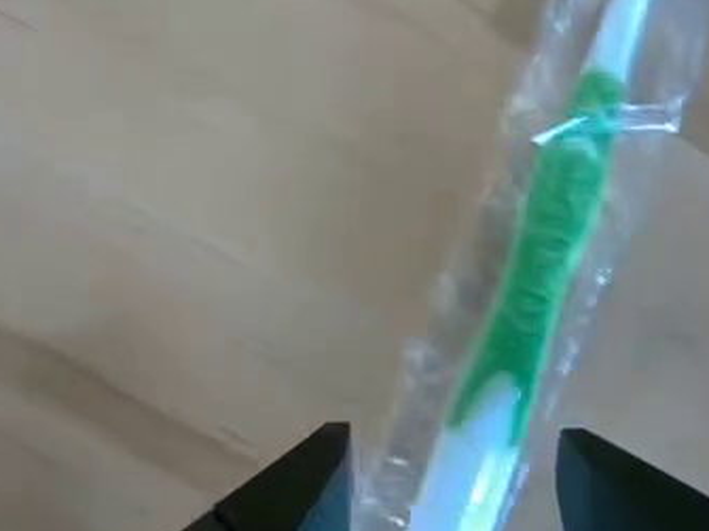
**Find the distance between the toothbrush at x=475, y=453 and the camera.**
12.3cm.

